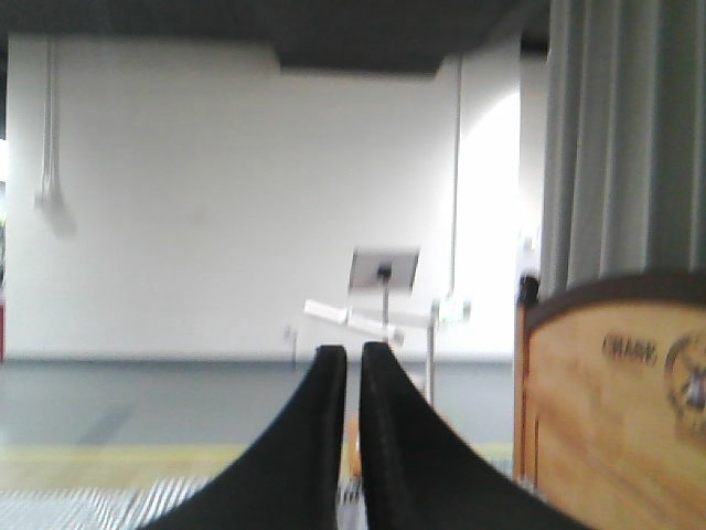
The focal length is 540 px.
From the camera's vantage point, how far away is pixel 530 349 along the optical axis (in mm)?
1540

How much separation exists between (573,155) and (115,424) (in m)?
3.087

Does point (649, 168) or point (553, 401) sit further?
point (553, 401)

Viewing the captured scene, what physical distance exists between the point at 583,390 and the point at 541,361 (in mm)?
227

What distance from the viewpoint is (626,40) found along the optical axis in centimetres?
121.6

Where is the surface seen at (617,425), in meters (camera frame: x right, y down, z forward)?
(0.508, 0.357, 1.103)

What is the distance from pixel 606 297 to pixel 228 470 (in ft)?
3.940

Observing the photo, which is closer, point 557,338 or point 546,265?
point 557,338

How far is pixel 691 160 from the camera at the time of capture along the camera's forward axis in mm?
1041

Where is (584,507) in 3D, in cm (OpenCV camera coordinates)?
(50.0, 58.7, 124.7)

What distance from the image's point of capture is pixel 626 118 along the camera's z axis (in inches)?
47.47

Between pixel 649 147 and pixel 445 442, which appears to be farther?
pixel 649 147

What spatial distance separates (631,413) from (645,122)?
1.893ft

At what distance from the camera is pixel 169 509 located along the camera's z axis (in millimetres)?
1278

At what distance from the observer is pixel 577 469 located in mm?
1274

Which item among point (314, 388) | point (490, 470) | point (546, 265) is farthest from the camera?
point (546, 265)

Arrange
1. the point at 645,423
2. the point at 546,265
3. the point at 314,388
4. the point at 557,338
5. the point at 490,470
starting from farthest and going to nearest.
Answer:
the point at 546,265 → the point at 557,338 → the point at 645,423 → the point at 314,388 → the point at 490,470

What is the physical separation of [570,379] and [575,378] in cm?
2.7

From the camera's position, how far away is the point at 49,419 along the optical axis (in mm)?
3435

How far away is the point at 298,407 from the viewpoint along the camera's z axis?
8.9cm

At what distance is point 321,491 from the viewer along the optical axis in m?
0.066

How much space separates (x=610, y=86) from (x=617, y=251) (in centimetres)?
38.2

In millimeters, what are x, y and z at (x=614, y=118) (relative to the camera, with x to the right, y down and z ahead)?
(565, -283, 1236)
